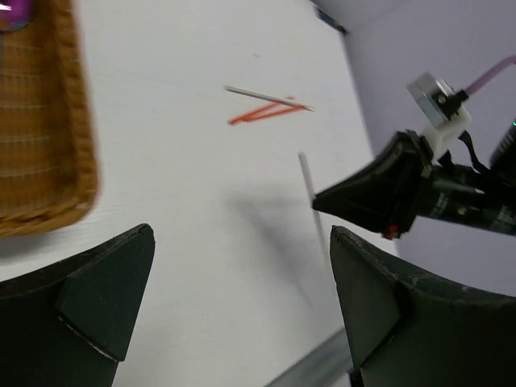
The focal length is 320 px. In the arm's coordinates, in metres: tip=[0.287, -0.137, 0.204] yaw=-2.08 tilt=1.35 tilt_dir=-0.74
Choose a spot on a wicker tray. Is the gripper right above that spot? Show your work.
Wicker tray: at (47, 155)
Spot straight below the gripper: (91, 269)
Error right in the image ≈ -0.056 m
Error up in the image ≈ 0.088 m
Image right, in the arm's axes = (cos(yaw), sin(yaw)) = (cos(-2.08), sin(-2.08)) = (-0.487, -0.873)
Image up, in the arm's axes = (-sin(yaw), cos(yaw)) = (0.873, -0.487)
Move = error right × image right + error up × image up = -0.056 × (-0.487, -0.873) + 0.088 × (0.873, -0.487) = (0.104, 0.006) m
New position = tip + move = (0.287, -0.137) + (0.104, 0.006) = (0.391, -0.131) m
Distance to move = √(0.104² + 0.006²) = 0.104 m
Lined up (within 0.02 m)? 0.104 ≥ 0.02, so no
